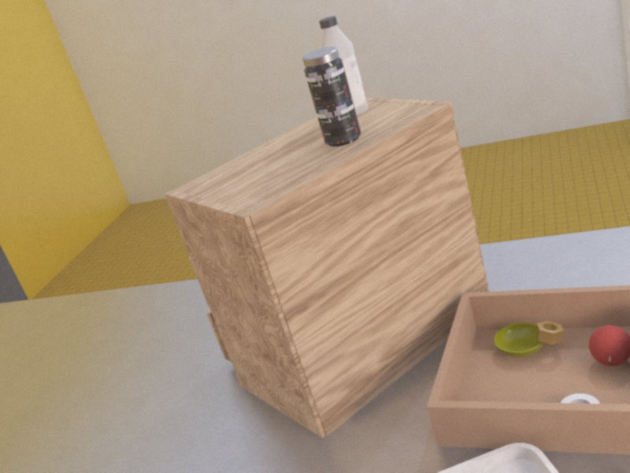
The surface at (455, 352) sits 116 cm from the camera.
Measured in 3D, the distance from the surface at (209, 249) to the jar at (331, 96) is 31 cm.
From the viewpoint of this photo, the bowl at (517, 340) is 123 cm away.
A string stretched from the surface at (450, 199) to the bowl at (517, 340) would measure 26 cm.
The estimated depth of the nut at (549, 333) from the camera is 116 cm.
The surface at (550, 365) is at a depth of 116 cm.
